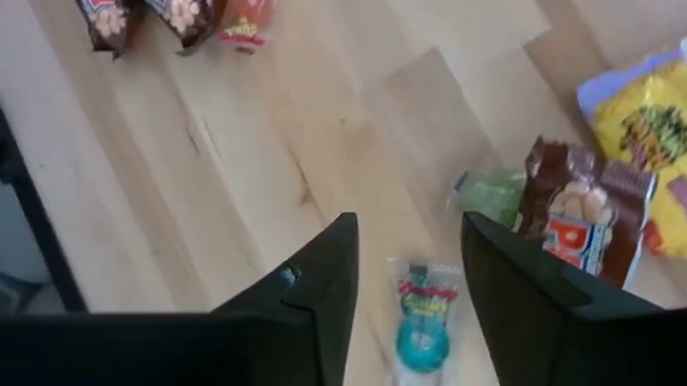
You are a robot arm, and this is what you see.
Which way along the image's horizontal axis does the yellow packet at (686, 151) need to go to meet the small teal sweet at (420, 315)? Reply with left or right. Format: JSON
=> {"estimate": "left"}
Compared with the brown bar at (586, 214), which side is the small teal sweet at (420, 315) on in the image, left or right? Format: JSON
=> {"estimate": "left"}
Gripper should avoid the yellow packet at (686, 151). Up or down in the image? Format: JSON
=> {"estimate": "down"}
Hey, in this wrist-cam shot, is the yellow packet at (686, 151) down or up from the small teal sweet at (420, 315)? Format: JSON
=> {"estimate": "up"}
